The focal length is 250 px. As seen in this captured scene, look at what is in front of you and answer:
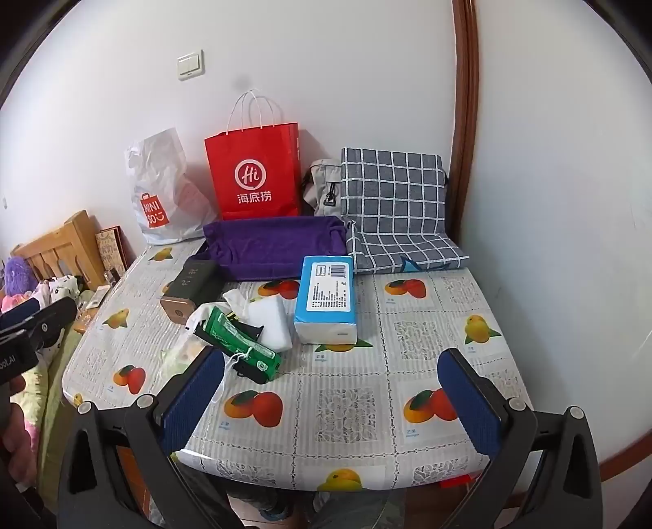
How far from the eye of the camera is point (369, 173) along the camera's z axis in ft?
1.809

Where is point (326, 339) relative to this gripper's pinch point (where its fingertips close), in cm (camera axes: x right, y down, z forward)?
(-0.9, 5.8, 24.1)

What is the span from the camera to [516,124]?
1.268ft

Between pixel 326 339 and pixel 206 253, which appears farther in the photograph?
pixel 206 253

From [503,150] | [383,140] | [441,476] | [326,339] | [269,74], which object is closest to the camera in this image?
[441,476]

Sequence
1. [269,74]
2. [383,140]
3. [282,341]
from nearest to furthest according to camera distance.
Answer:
[282,341] < [269,74] < [383,140]

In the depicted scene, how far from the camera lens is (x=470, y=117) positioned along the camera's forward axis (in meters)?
0.542

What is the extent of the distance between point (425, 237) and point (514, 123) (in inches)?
15.34

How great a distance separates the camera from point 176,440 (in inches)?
2.24

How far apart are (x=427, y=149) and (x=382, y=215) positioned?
1.026 ft

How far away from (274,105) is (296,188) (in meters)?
0.263

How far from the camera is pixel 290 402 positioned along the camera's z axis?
0.306 m

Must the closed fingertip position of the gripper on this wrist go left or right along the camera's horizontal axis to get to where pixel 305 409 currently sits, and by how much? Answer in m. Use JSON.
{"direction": "left", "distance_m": 0.035}

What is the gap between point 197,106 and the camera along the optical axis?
53.8cm

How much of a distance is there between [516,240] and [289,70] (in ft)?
2.418

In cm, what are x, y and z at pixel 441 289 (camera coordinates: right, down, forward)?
(22.1, 2.6, 46.6)

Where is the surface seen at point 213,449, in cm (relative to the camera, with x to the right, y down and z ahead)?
(-15.3, 22.4, 24.2)

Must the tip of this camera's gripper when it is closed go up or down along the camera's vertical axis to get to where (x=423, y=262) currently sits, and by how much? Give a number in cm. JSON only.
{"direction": "up", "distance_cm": 6.7}

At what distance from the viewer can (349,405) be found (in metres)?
0.301

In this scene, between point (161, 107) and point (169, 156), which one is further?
point (161, 107)

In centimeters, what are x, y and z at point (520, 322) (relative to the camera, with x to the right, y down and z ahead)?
(45.1, 10.8, 46.4)

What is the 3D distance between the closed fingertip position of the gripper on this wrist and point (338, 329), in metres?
0.229

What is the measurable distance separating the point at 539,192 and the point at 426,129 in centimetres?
39.6

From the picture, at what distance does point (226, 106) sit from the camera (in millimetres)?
554

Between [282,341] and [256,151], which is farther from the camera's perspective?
[256,151]

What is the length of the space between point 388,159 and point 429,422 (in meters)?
0.561

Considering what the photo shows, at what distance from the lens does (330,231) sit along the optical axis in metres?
0.584
